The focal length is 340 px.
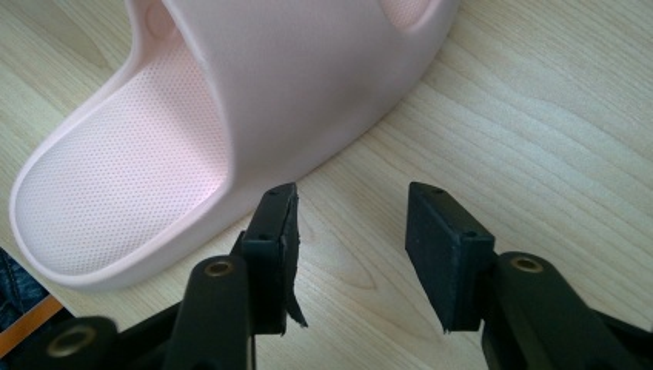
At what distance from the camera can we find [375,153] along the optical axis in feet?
0.566

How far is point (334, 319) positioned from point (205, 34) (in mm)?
140

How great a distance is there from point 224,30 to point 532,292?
0.107m

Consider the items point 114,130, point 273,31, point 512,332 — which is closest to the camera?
point 512,332

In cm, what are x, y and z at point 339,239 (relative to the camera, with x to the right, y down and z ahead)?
(0.7, 2.8, 17.2)

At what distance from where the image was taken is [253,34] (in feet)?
0.355

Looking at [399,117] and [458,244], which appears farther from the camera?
[399,117]

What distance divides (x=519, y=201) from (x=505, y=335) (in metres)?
0.119

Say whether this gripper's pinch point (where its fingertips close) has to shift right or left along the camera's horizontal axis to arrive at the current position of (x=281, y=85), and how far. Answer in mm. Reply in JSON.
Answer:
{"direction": "left", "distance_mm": 25}

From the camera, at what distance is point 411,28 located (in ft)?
0.454

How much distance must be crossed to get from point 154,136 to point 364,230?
0.364ft

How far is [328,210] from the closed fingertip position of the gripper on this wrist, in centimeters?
6.2

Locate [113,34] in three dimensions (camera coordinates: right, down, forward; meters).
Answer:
(-0.124, -0.088, 0.194)

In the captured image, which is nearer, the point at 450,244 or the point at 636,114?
the point at 450,244

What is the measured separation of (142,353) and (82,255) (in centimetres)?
12.4

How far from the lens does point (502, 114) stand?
166mm

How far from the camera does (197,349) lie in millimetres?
49

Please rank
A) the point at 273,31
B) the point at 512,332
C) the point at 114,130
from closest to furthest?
the point at 512,332 < the point at 273,31 < the point at 114,130

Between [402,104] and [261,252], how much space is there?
127 mm

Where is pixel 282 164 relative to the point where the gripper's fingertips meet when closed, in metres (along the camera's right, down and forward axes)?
(-0.028, -0.016, 0.034)

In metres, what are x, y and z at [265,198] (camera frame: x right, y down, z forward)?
(-0.017, 0.004, 0.094)

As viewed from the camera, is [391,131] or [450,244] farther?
[391,131]

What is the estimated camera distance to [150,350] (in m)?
0.062

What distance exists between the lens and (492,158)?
0.544 feet

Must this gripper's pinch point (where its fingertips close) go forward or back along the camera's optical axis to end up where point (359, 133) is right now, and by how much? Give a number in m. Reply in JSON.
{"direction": "forward", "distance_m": 0.048}

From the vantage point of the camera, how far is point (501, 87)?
167mm

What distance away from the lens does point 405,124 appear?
17.2 centimetres
